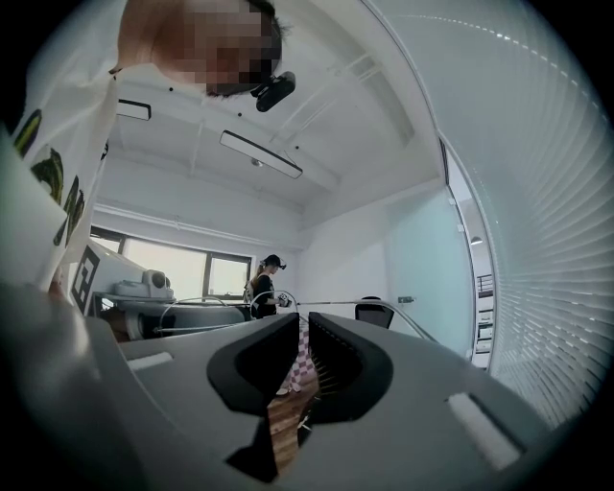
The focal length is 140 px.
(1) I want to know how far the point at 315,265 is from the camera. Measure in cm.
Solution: 270.9 centimetres, roughly.
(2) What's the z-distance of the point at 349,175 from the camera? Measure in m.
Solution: The point at 349,175 sits about 2.452 metres away.
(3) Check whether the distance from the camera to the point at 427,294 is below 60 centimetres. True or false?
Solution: false
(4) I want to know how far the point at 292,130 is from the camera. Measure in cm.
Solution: Roughly 168.6 centimetres from the viewpoint.
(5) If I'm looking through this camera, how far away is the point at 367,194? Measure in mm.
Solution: Close to 2127 millimetres.
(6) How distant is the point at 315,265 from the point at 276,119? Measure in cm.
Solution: approx 239.3 centimetres
